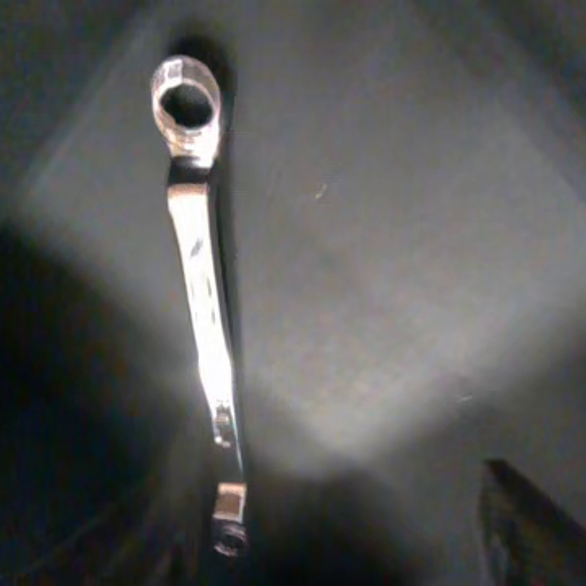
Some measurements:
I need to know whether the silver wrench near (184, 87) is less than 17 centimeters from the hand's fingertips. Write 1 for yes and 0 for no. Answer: 1
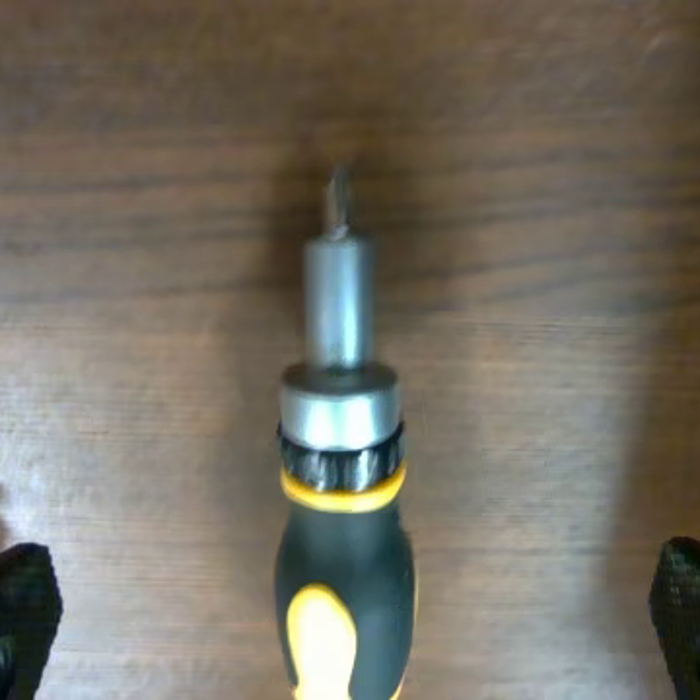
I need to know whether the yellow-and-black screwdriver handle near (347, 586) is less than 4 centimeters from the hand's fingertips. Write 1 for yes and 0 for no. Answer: 1
